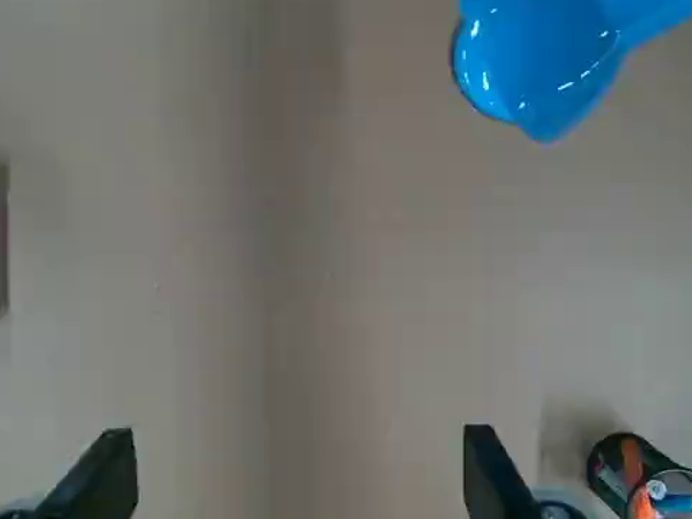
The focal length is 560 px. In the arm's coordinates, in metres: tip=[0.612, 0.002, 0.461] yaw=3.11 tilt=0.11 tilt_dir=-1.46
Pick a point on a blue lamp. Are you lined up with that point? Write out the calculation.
Blue lamp: pixel (549, 29)
Going straight down, the gripper lands at: (335, 283)
Gap right in the image ≈ 0.119 m
Gap up in the image ≈ 0.159 m
Image right, in the arm's axes = (cos(yaw), sin(yaw)) = (cos(3.11), sin(3.11)) = (-1.000, 0.032)
Image up, in the arm's axes = (-sin(yaw), cos(yaw)) = (-0.032, -1.000)
Move = gap right × image right + gap up × image up = 0.119 × (-1.000, 0.032) + 0.159 × (-0.032, -1.000) = (-0.124, -0.155) m
New position = tip + move = (0.612, 0.002) + (-0.124, -0.155) = (0.488, -0.153) m
Distance to move = √((-0.124)² + (-0.155)²) = 0.198 m
Lined up (within 0.02 m)? 0.198 ≥ 0.02, so no
